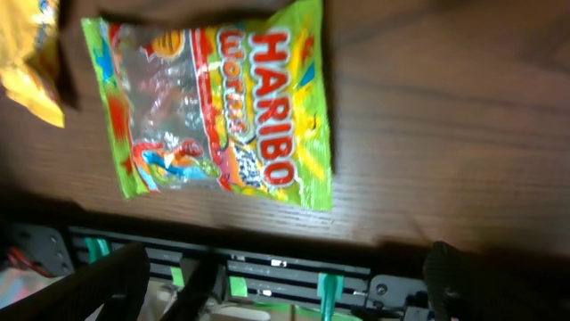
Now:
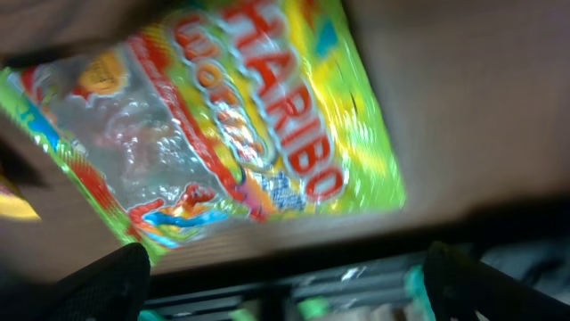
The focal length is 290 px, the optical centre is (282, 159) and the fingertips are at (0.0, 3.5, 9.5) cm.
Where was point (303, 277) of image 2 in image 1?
[240, 253]
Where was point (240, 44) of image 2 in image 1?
[256, 58]
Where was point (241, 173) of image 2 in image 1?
[226, 141]
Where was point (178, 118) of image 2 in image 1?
[201, 88]
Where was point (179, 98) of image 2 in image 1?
[207, 75]
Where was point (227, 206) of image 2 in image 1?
[206, 166]
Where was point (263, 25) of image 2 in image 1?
[273, 52]
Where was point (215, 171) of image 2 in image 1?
[209, 134]
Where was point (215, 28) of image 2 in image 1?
[246, 43]
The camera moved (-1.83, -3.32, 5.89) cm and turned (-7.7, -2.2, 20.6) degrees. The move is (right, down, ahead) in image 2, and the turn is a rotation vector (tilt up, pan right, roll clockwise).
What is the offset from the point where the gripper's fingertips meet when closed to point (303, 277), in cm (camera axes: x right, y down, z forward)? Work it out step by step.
Match in image 1: (240, 253)
Lens distortion: small
Without the rotation = (240, 253) rotated by (7.7, 2.2, -20.6) degrees = (280, 218)
Parallax in y = 218 - 277 = -59 px
Pixels from centre = 218 - 159 = 59 px
Depth = (focal length · move down - pixels from centre · move ahead) / parallax = (290 · (-3.32) - 59 · 5.89) / (-59) = (-962.8 - 347.51) / (-59) = -1310.31 / (-59) = 22.2 cm
Right of the camera = (x - centre x) · depth / focal length = (303 - 282) · 22.2 / 290 = 1.6 cm
Down from the camera = (y - centre y) · depth / focal length = (277 - 159) · 22.2 / 290 = 9.0 cm
From the fingertips = (right, down, depth) - fingertips = (1.6, 9.0, 22.2) - (0.0, 3.5, 9.5) = (1.6, 5.5, 12.7) cm
Between the fingers? no
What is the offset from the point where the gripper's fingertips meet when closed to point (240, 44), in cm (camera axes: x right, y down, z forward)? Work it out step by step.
Match in image 1: (256, 58)
Lens distortion: small
Without the rotation = (256, 58) rotated by (7.7, 2.2, -20.6) degrees = (223, 28)
Parallax in x = 223 - 240 = -17 px
Pixels from centre = 223 - 282 = -59 px
Depth = (focal length · move right - pixels from centre · move ahead) / parallax = (290 · (-1.83) - (-59) · 5.89) / (-17) = (-530.7 - (-347.51)) / (-17) = -183.19 / (-17) = 10.8 cm
Right of the camera = (x - centre x) · depth / focal length = (240 - 282) · 10.8 / 290 = -1.6 cm
Down from the camera = (y - centre y) · depth / focal length = (44 - 159) · 10.8 / 290 = -4.3 cm
From the fingertips = (right, down, depth) - fingertips = (-1.6, -4.3, 10.8) - (0.0, 3.5, 9.5) = (-1.6, -7.8, 1.3) cm
Between the fingers? no
